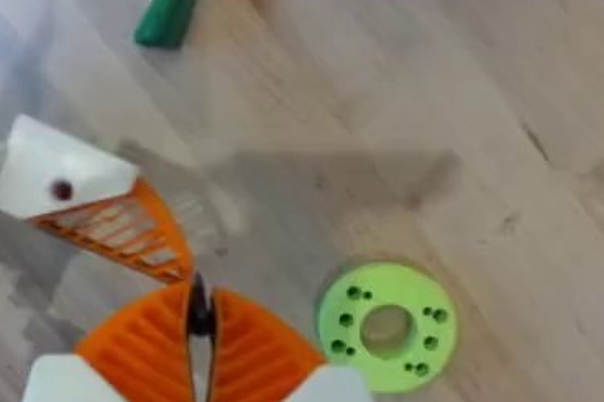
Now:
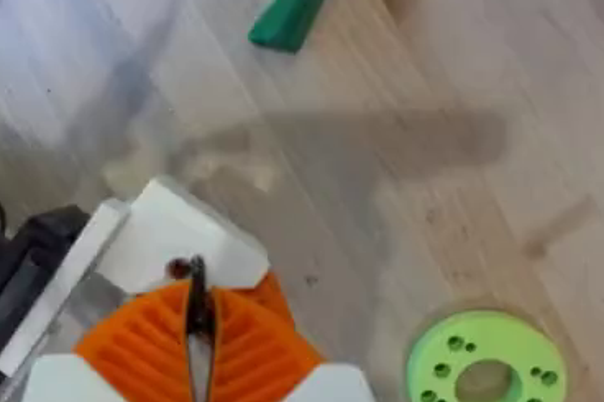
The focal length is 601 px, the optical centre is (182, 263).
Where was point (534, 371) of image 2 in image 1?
[426, 311]
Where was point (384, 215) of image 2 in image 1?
[277, 186]
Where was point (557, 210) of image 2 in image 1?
[425, 165]
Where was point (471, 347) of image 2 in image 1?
[368, 295]
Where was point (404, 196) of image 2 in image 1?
[292, 166]
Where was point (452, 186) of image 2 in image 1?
[332, 153]
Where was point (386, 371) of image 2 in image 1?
[299, 331]
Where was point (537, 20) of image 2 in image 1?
[383, 1]
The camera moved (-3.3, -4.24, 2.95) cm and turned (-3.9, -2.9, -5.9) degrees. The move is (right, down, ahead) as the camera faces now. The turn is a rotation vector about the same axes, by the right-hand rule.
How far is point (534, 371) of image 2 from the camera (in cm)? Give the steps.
In image 1: (426, 311)
Lens distortion: small
Without the rotation = (426, 311) rotated by (3.9, 2.9, 5.9) degrees = (457, 297)
Parallax in x = 457 − 534 = -77 px
Pixels from centre = 457 − 182 = 275 px
Depth = (focal length × move right − pixels from centre × move ahead) ÷ parallax = (601 × (-3.3) − 275 × 2.95) ÷ (-77) = (-1983.3 − 811.25) ÷ (-77) = -2794.55 ÷ (-77) = 36.3 cm
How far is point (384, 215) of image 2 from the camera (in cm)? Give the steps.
In image 1: (277, 186)
Lens distortion: small
Without the rotation = (277, 186) rotated by (3.9, 2.9, 5.9) degrees = (319, 155)
Parallax in x = 319 − 384 = -65 px
Pixels from centre = 319 − 182 = 137 px
Depth = (focal length × move right − pixels from centre × move ahead) ÷ parallax = (601 × (-3.3) − 137 × 2.95) ÷ (-65) = (-1983.3 − 404.15) ÷ (-65) = -2387.45 ÷ (-65) = 36.7 cm
